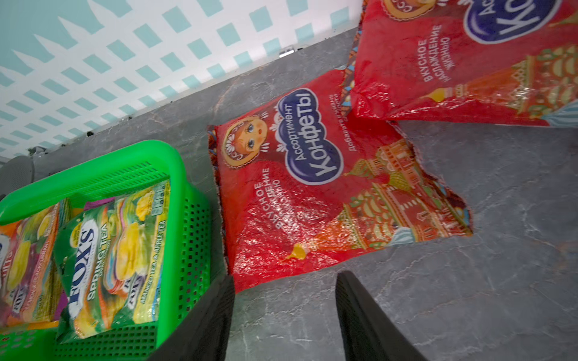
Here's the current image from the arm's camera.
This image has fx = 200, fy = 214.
1. Left of the end effector or right of it, where's the green basket at 145,163?
left
2. tcp to the green basket at 145,163 along the approach axis, how far
No need to be exact.
16 cm
3. From the wrist camera, does the glossy red candy bag at 328,192 show up left or right of the gripper?
right
4. What's the distance from my viewpoint to the glossy red candy bag at 328,192? No need to be exact.
20 cm
